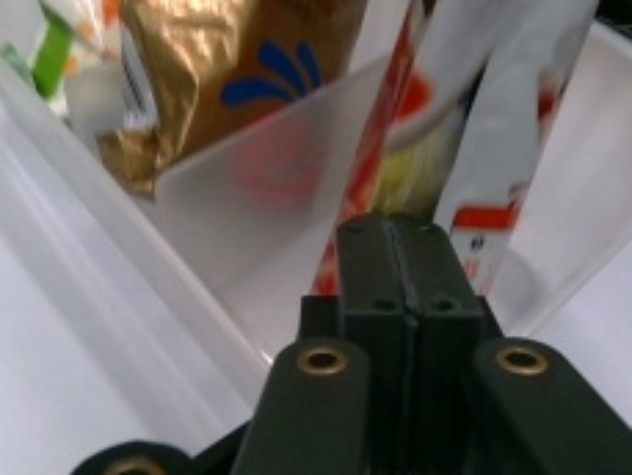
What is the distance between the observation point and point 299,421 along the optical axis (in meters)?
0.06

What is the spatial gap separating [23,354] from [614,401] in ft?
0.65

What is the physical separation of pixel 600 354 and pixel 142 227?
0.553ft

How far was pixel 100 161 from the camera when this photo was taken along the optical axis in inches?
7.22

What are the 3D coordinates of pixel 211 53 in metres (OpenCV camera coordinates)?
(-0.030, -0.053, 0.173)

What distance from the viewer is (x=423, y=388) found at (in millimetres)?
78

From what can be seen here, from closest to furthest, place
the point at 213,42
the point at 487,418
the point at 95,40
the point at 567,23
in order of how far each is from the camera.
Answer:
the point at 487,418 < the point at 567,23 < the point at 213,42 < the point at 95,40

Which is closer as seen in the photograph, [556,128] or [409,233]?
[409,233]

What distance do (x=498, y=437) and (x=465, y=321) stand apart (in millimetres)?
17

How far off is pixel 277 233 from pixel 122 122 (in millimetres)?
71

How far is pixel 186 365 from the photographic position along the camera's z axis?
0.20m

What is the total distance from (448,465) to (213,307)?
0.277ft

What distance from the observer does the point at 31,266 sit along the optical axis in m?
0.21

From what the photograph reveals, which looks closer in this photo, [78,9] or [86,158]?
[86,158]

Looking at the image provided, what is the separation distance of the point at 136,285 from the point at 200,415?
5.3 cm

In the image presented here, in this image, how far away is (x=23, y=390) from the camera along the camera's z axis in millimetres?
185

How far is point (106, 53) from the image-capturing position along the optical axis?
0.19m

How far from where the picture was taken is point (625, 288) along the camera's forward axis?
241 millimetres

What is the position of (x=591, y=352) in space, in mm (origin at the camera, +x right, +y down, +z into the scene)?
(103, 43, 220)

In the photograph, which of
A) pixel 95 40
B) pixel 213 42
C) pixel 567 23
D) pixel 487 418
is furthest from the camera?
pixel 95 40

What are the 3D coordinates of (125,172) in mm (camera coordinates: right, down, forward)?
(-56, -19, 179)

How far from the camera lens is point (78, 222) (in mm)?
227

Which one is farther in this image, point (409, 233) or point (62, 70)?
point (62, 70)
